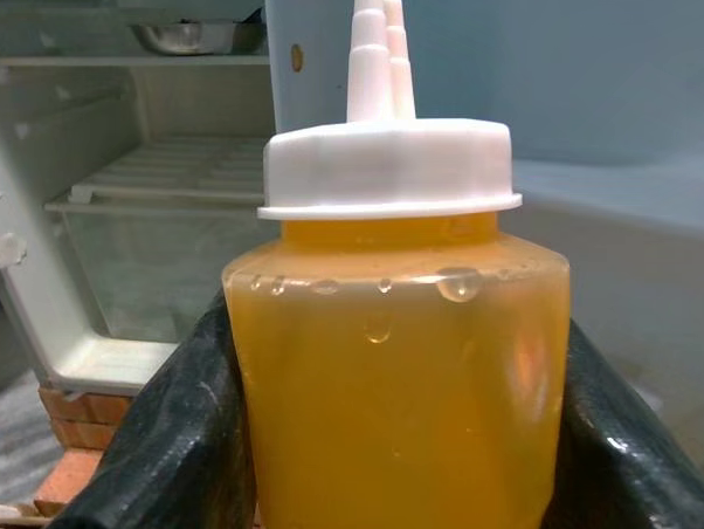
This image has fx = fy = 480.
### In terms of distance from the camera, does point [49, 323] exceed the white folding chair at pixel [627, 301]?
white folding chair not visible

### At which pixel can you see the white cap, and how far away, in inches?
[390, 163], 2.4 inches

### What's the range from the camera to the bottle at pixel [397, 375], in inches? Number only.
2.3

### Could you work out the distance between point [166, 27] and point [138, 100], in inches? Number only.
13.1

